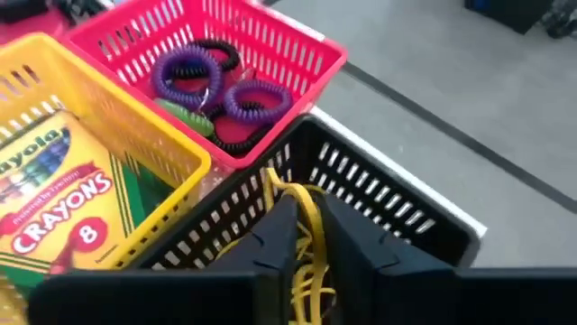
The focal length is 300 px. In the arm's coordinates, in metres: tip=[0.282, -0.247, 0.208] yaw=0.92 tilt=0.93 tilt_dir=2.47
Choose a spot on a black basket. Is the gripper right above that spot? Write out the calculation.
Black basket: pixel (380, 199)
Where the gripper would land: (315, 211)
Offset right in the picture ≈ 0.046 m
Offset up in the picture ≈ 0.031 m
Picture right, in the arm's axes = (cos(yaw), sin(yaw)) = (cos(0.92), sin(0.92)) = (0.606, 0.796)
Picture up, in the arm's axes = (-sin(yaw), cos(yaw)) = (-0.796, 0.606)
Move = offset right × picture right + offset up × picture up = 0.046 × (0.606, 0.796) + 0.031 × (-0.796, 0.606) = (0.003, 0.055) m
Target = tip + move = (0.282, -0.247) + (0.003, 0.055) = (0.285, -0.192) m
Distance to move = √(0.003² + 0.055²) = 0.055 m
Lined up (within 0.02 m)? 0.055 ≥ 0.02, so no
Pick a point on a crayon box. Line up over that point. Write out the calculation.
Crayon box: pixel (63, 208)
Where the gripper would land: (315, 211)
Offset right in the picture ≈ -0.125 m
Offset up in the picture ≈ 0.017 m
Picture right, in the arm's axes = (cos(yaw), sin(yaw)) = (cos(0.92), sin(0.92)) = (0.606, 0.796)
Picture up, in the arm's axes = (-sin(yaw), cos(yaw)) = (-0.796, 0.606)
Move = offset right × picture right + offset up × picture up = -0.125 × (0.606, 0.796) + 0.017 × (-0.796, 0.606) = (-0.089, -0.089) m
Target = tip + move = (0.282, -0.247) + (-0.089, -0.089) = (0.193, -0.336) m
Distance to move = √((-0.089)² + (-0.089)²) = 0.126 m
Lined up before the move (within 0.02 m)? 0.126 ≥ 0.02, so no
